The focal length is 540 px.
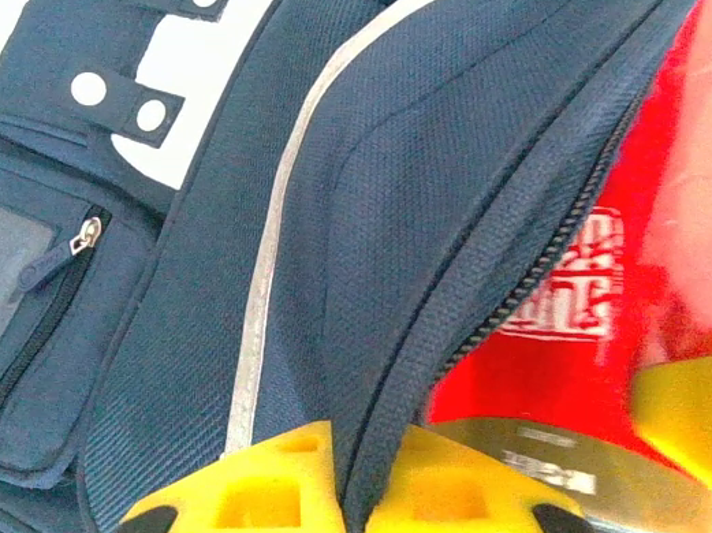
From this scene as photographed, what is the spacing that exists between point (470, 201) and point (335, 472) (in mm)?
42

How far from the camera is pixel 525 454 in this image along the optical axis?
0.142 m

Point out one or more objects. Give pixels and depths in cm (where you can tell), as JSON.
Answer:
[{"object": "red packet", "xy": [623, 234], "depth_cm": 13.7}, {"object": "bag", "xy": [215, 193]}]

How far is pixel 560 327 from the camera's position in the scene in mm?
142

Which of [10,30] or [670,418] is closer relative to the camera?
[670,418]

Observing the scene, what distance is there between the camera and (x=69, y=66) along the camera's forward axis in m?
0.244

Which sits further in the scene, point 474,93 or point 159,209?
point 159,209

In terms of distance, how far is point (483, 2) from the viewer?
118mm

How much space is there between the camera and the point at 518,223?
2.94 inches

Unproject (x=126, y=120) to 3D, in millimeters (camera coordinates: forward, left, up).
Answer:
(227, 99, 63)

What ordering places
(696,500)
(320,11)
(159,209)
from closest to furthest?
(696,500)
(320,11)
(159,209)

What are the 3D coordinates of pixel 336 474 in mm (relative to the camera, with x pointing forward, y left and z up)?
(70, 3, -27)

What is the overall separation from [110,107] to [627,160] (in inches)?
8.10

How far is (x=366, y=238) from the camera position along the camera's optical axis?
9.2 centimetres

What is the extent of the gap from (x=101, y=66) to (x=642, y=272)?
0.769ft

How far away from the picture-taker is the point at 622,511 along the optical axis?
0.426ft

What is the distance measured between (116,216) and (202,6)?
99 mm

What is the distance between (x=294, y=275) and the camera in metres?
0.132
